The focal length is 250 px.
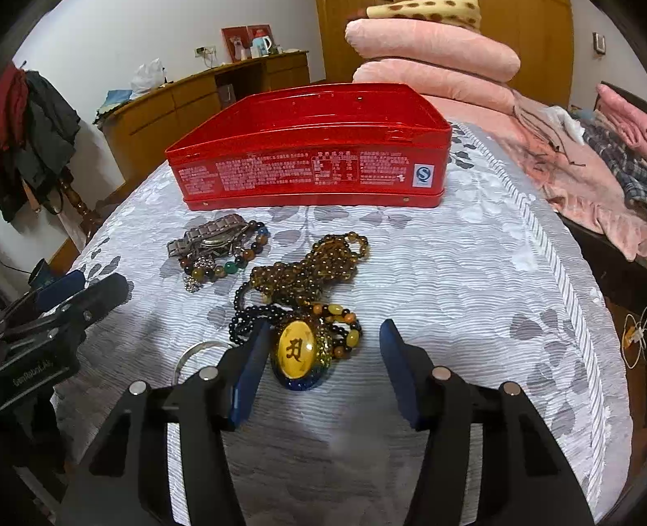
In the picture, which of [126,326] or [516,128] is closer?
[126,326]

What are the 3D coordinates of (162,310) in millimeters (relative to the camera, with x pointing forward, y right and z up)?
(147, -112, -32)

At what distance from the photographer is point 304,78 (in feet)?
7.209

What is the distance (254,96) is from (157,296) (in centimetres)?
32.7

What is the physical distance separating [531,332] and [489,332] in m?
0.031

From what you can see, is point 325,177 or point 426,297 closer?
point 426,297

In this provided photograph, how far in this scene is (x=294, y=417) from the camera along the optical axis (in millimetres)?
98

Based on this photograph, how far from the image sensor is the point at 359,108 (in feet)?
1.057

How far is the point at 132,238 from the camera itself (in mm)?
213

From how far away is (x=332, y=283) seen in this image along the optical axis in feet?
0.490

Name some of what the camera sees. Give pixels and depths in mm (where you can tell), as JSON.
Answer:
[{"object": "silver bangle", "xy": [192, 352]}, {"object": "bead bracelet", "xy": [231, 267]}, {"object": "red tin box", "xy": [312, 159], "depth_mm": 173}, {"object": "yellow oval pendant", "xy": [296, 349], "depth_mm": 112}]

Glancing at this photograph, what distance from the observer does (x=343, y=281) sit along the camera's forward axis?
0.490 feet

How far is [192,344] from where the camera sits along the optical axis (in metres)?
0.128

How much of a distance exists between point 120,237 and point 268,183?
0.195m

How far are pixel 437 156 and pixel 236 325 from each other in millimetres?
170

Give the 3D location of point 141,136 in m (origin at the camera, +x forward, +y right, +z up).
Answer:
(1.073, -1.087, 0.759)

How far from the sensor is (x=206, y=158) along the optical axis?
0.586 ft

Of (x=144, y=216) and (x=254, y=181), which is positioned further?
(x=144, y=216)
